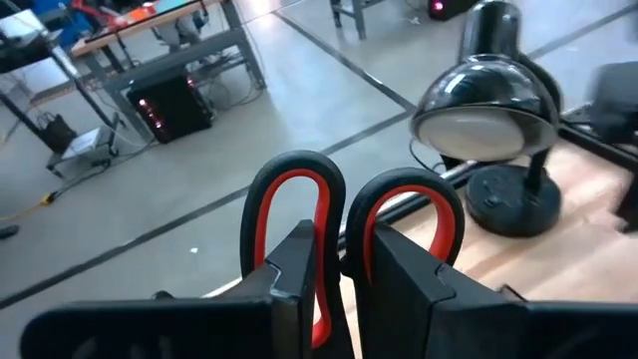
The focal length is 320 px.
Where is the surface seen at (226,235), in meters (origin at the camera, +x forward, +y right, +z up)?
(1.827, -0.534, -0.303)

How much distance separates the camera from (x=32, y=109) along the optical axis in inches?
113.85

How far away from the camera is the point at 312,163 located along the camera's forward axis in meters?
0.096

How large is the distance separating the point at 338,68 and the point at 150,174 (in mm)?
1900

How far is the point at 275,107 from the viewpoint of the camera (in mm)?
2807

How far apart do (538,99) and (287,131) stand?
2288mm

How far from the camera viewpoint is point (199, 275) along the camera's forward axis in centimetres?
166.8

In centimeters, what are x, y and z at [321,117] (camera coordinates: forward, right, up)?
(252.2, 0.3, 50.8)

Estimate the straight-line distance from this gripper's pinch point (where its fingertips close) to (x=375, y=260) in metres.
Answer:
0.014

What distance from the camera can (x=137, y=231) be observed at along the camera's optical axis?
6.744ft

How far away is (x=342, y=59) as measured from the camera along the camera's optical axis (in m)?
3.201

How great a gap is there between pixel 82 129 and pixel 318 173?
12.548 feet

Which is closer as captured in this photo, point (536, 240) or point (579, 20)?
point (536, 240)

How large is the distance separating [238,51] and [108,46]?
1.094m

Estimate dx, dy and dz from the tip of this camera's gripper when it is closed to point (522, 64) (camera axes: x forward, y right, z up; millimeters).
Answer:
(204, 188, 135)

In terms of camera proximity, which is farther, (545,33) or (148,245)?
(545,33)

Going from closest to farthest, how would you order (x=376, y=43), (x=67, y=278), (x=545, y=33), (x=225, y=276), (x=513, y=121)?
(x=513, y=121) → (x=225, y=276) → (x=67, y=278) → (x=545, y=33) → (x=376, y=43)

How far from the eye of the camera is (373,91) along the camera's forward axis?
8.567 feet

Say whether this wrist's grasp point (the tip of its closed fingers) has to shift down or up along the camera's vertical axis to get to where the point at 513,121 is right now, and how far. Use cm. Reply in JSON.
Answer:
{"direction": "up", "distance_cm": 7.1}

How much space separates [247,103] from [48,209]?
180.6 centimetres

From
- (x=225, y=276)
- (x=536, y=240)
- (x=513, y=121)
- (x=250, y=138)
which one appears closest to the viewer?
(x=513, y=121)

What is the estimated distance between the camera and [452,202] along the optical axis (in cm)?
10.3

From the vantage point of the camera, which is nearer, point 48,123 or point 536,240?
point 536,240

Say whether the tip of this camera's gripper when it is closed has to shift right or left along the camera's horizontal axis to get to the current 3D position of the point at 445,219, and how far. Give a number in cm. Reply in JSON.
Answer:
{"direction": "right", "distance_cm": 3.1}

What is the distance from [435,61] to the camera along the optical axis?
8.935 ft

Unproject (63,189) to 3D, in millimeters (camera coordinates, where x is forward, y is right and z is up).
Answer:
(2660, -2148, -64)

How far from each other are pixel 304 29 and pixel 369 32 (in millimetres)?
975
